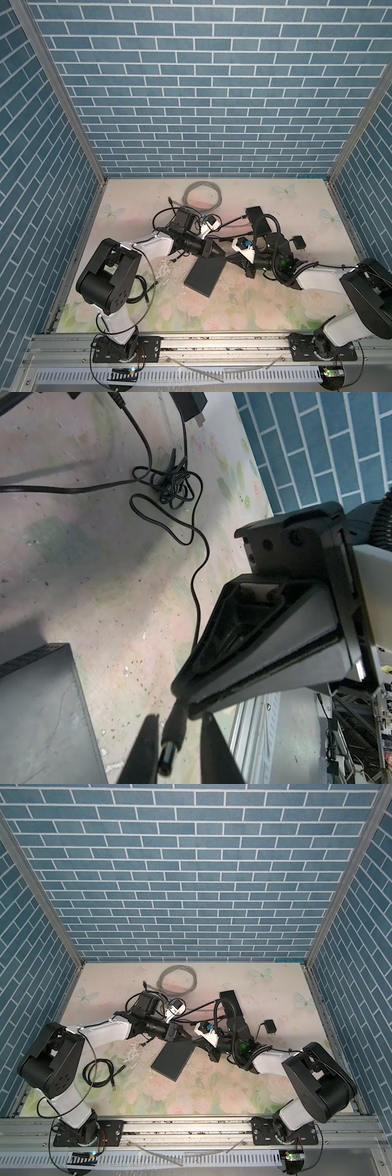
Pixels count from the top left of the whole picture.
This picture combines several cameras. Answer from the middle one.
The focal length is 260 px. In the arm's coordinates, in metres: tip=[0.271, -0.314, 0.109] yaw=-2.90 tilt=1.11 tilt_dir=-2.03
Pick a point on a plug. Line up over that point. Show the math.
Plug: at (173, 738)
Spot straight below the gripper: (63, 701)
Error right in the picture ≈ 0.009 m
Error up in the picture ≈ -0.007 m
Picture right, in the arm's axes = (cos(yaw), sin(yaw)) = (cos(-2.90), sin(-2.90)) = (-0.971, -0.239)
Picture up, in the arm's axes = (-sin(yaw), cos(yaw)) = (0.239, -0.971)
Move = error right × picture right + error up × picture up = 0.009 × (-0.971, -0.239) + (-0.007) × (0.239, -0.971) = (-0.010, 0.005) m
Target = tip + move = (0.271, -0.314) + (-0.010, 0.005) = (0.261, -0.309) m
Length of the move = √((-0.010)² + 0.005²) = 0.011 m
Lined up already (within 0.02 m)? 0.011 < 0.02, so yes
